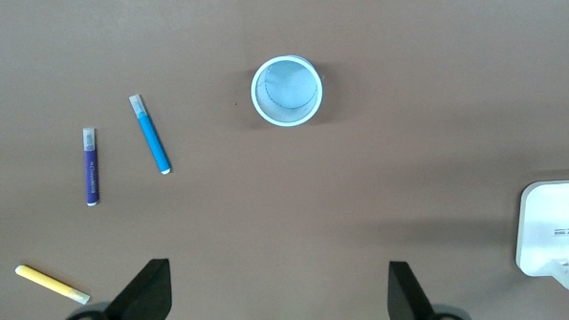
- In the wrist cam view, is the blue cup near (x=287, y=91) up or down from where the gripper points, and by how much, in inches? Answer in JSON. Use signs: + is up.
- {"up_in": 3.2}
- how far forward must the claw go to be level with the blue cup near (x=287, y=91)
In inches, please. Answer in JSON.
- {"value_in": 15.7}
